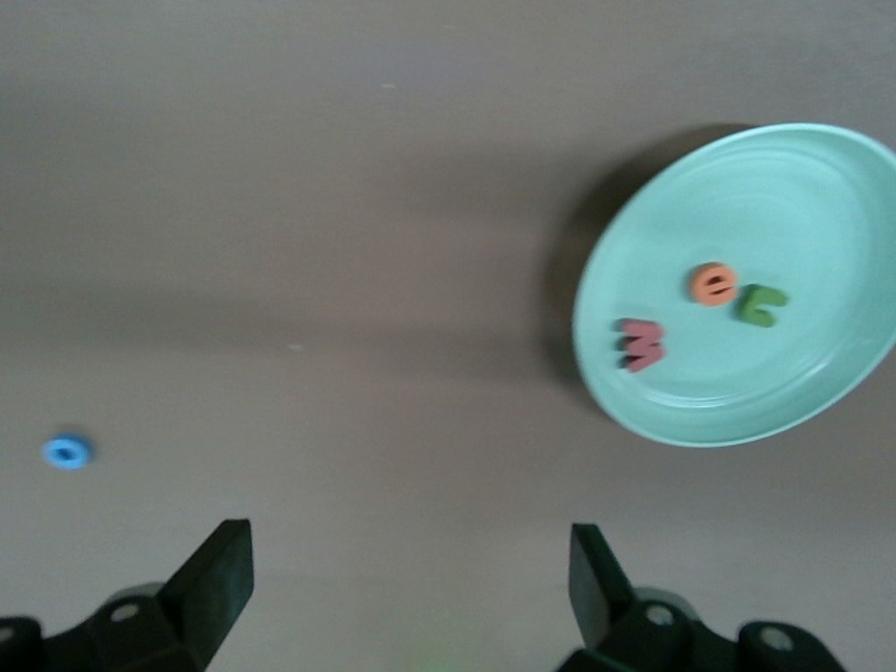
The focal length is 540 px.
- Quick one: in the hand's frame, is the blue plate at pixel x=788, y=203 up or down from the tool line, and how far, in inches? Return JSON. Count up as positive.
- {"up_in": 4.7}
- How far must the arm move sideways so the gripper is aligned with the blue plate at pixel x=788, y=203, in inches? Return JSON. Use signs: + is right.
- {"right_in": 7.9}
